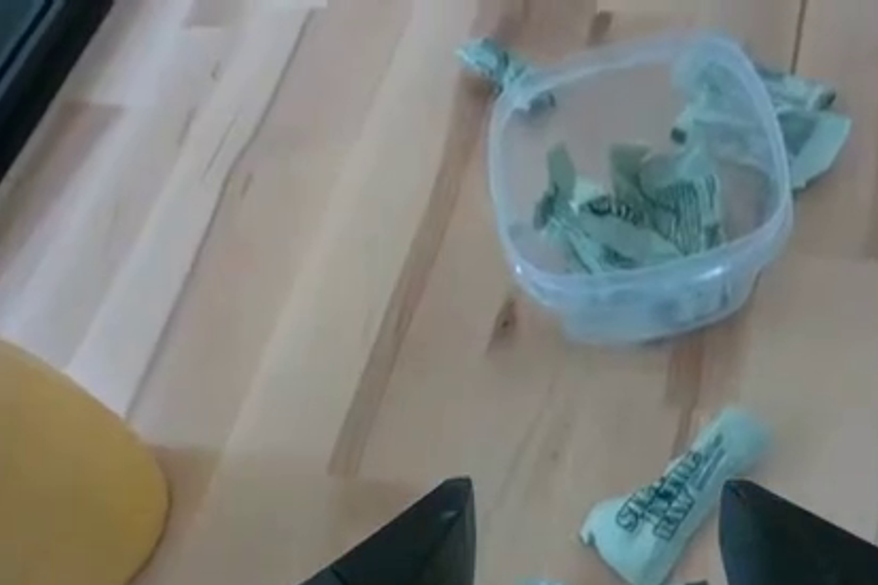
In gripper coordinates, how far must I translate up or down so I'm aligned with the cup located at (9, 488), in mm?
It's 28 millimetres down.
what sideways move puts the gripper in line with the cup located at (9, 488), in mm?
Estimate: 146 millimetres left.
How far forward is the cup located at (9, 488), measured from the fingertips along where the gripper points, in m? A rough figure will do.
Roughly 0.06 metres ahead of the tips.
